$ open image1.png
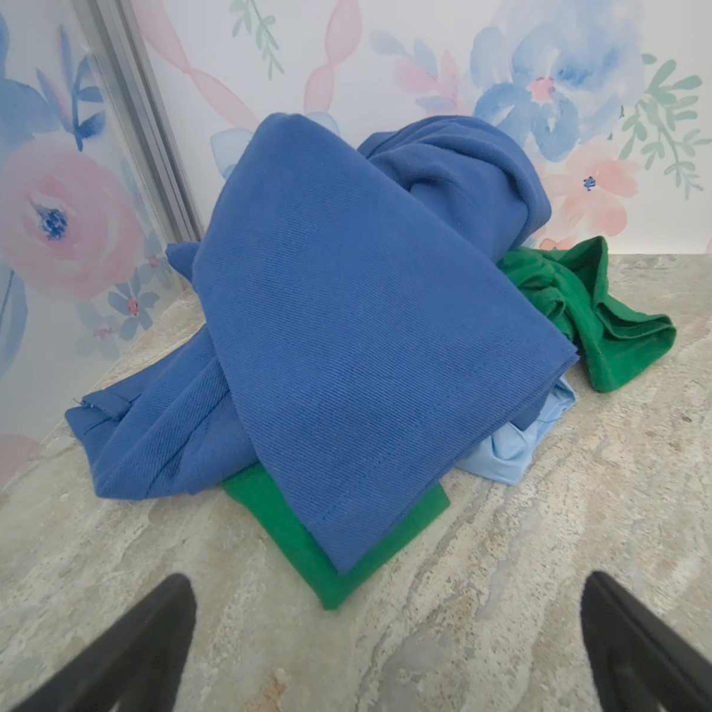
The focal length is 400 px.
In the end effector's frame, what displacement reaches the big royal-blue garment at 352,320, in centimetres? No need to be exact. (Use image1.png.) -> left: 2, up: 2, forward: 12
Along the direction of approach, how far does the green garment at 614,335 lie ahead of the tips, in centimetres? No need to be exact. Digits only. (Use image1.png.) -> 20
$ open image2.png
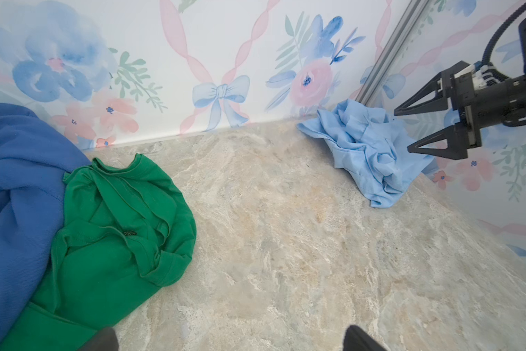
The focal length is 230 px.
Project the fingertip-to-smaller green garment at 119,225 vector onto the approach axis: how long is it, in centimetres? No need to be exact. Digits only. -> 22
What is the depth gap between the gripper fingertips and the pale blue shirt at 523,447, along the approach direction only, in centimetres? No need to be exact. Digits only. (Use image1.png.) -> 11
